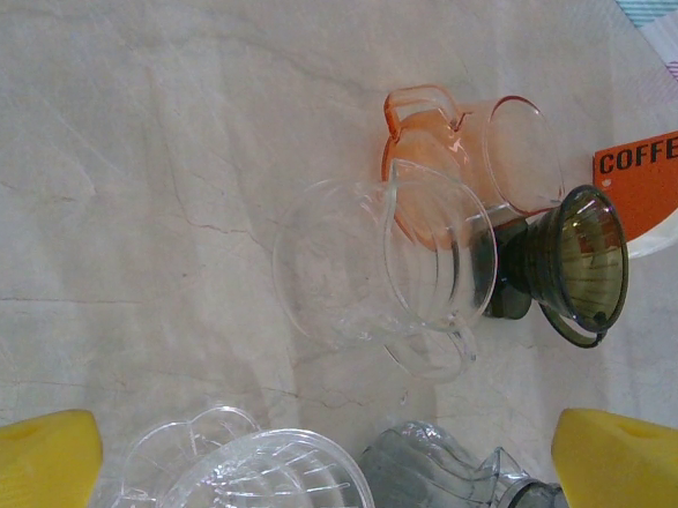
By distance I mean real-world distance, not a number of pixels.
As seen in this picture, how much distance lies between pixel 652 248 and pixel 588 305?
0.618 feet

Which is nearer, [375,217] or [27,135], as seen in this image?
[27,135]

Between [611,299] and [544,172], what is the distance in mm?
130

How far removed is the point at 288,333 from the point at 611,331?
0.41 m

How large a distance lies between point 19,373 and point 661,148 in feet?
1.81

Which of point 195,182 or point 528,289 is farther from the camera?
point 528,289

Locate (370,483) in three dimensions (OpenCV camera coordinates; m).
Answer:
(0.019, 0.138, 0.269)

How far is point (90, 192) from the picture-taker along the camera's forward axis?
217 mm

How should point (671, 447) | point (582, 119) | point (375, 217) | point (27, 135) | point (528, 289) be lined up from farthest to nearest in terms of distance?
1. point (582, 119)
2. point (528, 289)
3. point (375, 217)
4. point (27, 135)
5. point (671, 447)

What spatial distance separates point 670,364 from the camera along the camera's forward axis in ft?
1.92

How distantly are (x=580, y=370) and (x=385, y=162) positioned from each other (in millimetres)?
310

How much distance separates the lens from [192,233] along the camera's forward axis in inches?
9.65

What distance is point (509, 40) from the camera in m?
0.44

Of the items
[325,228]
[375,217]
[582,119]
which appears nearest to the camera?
[325,228]

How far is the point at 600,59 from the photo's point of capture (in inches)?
21.55

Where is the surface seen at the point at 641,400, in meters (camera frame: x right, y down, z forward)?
(0.351, 0.170, 0.530)

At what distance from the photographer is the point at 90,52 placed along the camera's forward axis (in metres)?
0.22

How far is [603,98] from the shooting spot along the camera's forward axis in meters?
0.54

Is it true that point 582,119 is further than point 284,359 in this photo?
Yes

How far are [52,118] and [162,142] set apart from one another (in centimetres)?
5.1

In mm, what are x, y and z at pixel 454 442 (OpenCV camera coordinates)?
(76, 124, 297)

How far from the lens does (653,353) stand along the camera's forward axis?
55.9 cm

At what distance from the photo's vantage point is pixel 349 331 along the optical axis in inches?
11.78
